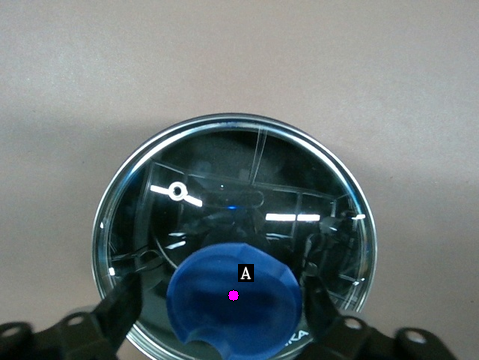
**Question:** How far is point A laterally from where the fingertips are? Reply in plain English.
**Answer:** It's 0.7 cm right.

